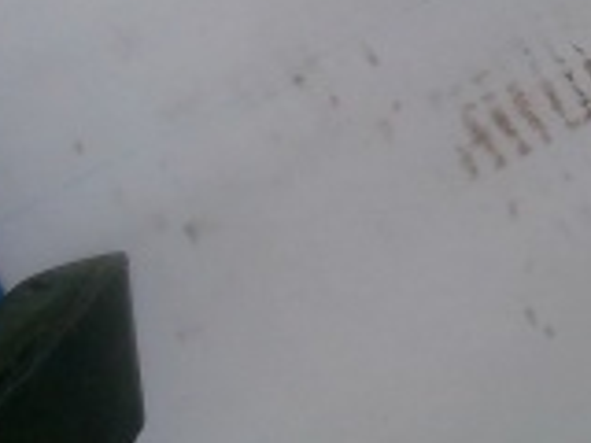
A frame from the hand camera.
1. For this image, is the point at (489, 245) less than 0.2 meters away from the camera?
No
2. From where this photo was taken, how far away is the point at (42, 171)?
34.2 centimeters
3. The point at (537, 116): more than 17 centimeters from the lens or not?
Yes
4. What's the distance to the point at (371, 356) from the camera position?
32.9 centimeters
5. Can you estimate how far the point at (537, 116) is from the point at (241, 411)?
17.4 centimeters
